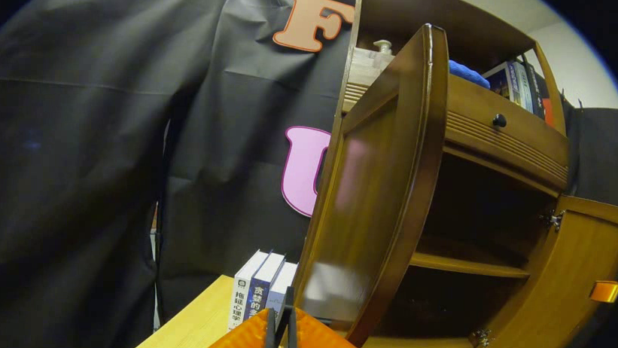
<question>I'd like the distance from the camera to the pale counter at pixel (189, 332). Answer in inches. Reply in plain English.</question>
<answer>Measured from the camera, the pale counter at pixel (189, 332) is 15.4in away.</answer>
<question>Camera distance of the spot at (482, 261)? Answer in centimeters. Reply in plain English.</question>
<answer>In camera coordinates, the spot at (482, 261) has a depth of 41.7cm.</answer>
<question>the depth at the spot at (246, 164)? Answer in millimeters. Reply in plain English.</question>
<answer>The z-distance from the camera to the spot at (246, 164) is 680mm.</answer>
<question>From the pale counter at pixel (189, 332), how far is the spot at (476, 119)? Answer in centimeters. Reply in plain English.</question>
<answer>The straight-line distance between the pale counter at pixel (189, 332) and the spot at (476, 119) is 76.2cm.</answer>
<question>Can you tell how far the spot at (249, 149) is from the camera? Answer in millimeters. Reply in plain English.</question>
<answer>Along the camera's viewing axis, the spot at (249, 149) is 673mm out.</answer>
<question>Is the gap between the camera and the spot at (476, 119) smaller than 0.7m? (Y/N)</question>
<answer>Y.</answer>
